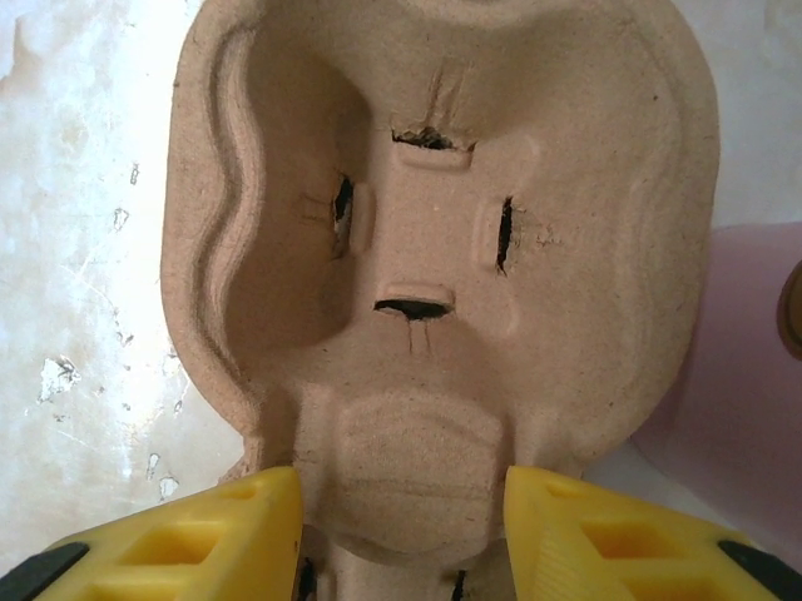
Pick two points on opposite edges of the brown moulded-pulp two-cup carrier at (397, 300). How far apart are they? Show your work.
Physical size ≈ 10.3 cm
Edges: (163, 300), (698, 300)
Size in pixels = 698 − 163 = 535 px
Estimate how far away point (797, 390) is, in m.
0.10
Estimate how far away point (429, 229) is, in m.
0.13
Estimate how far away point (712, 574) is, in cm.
5.7
